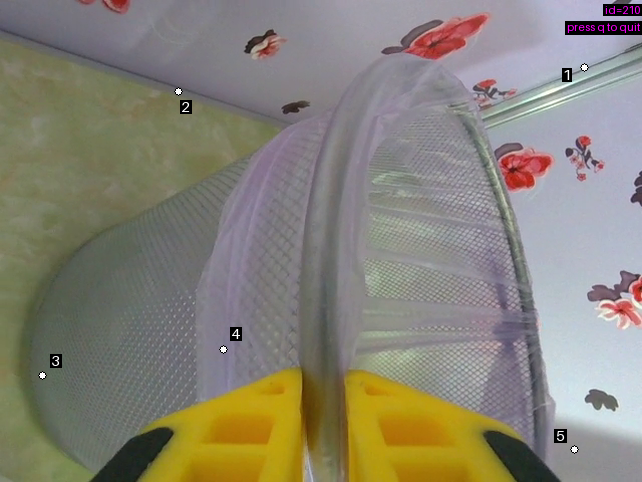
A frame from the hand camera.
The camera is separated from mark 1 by 59.5 cm.
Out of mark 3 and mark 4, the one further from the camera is mark 3.
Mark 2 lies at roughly 42.7 cm from the camera.
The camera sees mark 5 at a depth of 64.3 cm.
